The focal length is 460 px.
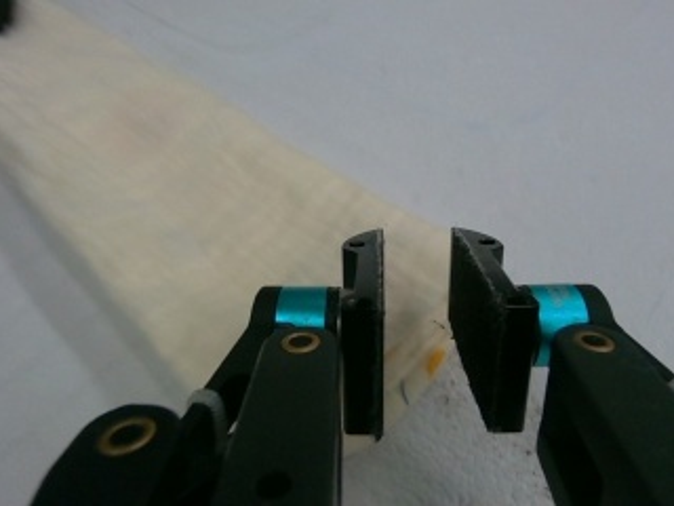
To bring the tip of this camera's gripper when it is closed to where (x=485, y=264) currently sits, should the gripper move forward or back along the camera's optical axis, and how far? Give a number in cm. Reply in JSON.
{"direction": "back", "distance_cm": 2.7}

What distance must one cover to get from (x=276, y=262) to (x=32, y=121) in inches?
5.84

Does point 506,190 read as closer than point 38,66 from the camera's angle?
Yes

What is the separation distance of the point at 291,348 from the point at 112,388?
0.308ft

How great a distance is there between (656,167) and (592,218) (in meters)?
0.04

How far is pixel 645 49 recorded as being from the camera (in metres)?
0.21

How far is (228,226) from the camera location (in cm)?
16.9

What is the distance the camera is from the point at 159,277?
0.16 m

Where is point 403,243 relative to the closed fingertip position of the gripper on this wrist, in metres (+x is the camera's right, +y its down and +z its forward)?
(0.006, -0.010, 0.044)

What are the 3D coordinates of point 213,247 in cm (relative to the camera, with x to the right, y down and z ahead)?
(-4.3, -0.2, 16.4)

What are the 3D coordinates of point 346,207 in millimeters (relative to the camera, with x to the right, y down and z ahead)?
(4, -17, 168)

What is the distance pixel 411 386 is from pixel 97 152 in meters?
0.16

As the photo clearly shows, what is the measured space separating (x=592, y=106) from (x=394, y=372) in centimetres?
15.1

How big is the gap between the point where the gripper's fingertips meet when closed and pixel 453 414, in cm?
4.2

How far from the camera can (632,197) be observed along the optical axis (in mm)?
160

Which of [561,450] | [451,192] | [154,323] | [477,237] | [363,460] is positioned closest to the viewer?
[561,450]

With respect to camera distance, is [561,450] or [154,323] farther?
[154,323]

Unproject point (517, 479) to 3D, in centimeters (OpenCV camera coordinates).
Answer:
(4.5, 5.7, 11.1)

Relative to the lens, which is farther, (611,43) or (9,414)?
(611,43)

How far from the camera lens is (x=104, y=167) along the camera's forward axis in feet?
0.64

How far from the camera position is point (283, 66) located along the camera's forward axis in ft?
0.75

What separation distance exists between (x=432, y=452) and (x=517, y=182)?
10.4cm

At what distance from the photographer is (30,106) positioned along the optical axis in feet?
0.74

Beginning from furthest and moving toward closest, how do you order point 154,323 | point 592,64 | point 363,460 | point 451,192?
point 592,64
point 451,192
point 154,323
point 363,460

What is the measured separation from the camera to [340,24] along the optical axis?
0.25m

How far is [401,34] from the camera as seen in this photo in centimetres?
23.8

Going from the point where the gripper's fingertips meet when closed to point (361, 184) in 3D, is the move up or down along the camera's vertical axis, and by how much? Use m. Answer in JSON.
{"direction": "up", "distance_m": 0.033}
